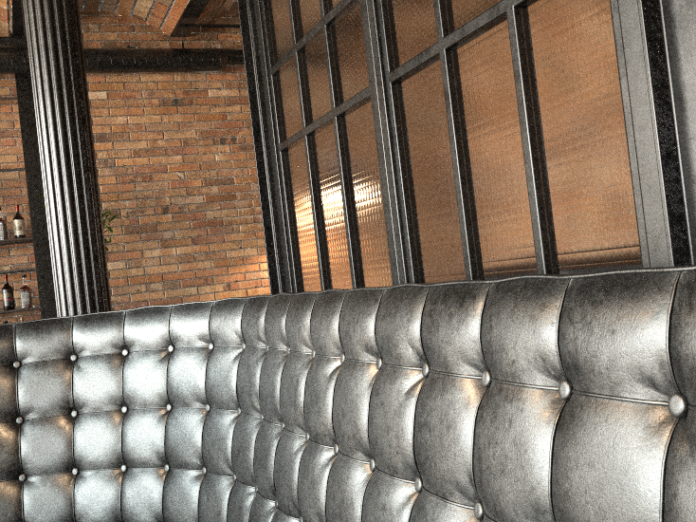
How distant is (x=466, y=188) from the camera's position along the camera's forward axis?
2027 millimetres

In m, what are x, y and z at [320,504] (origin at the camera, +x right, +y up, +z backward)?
(-0.05, -0.47, -1.63)

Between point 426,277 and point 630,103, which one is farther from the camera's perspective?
point 426,277

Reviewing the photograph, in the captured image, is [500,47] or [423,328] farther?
[500,47]

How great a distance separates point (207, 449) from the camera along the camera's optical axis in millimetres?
2364

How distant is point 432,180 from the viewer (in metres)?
2.19

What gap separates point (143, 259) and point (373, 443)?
6110mm

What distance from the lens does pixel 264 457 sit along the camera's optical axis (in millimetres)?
2005

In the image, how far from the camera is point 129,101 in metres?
7.30

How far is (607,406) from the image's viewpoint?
0.87m

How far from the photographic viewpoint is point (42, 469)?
2.62m

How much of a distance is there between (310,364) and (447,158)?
2.15 ft

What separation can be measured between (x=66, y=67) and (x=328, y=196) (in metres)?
1.17

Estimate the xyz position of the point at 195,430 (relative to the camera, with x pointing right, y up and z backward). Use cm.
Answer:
(-43, -48, -242)

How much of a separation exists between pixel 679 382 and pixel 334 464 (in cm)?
92

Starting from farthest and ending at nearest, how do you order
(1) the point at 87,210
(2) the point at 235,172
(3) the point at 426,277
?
1. (2) the point at 235,172
2. (1) the point at 87,210
3. (3) the point at 426,277

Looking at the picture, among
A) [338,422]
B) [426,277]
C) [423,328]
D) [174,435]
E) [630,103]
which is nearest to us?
[423,328]

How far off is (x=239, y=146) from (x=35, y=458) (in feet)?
17.2

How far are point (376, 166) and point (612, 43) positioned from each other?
110 centimetres

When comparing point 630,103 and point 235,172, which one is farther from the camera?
point 235,172

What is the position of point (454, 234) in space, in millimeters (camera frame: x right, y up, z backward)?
(269, 66, -2111)

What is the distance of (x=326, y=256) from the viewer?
3.01 metres

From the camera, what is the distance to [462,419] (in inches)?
45.0
